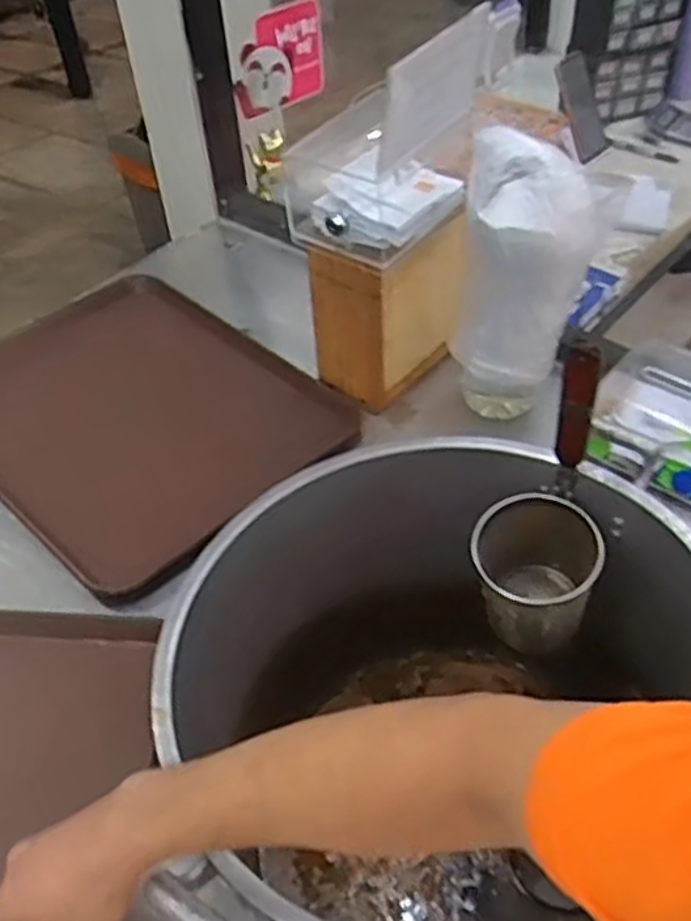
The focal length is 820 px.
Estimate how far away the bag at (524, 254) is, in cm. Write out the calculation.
Opposite edges: (550, 143), (508, 419)
Physical size ≈ 28.9 cm
Apparent size = √((550 − 508)² + (419 − 143)²) = 279 px
Depth = focal length × physical size ÷ apparent size = 820 × 28.9 ÷ 279 = 84.9 cm
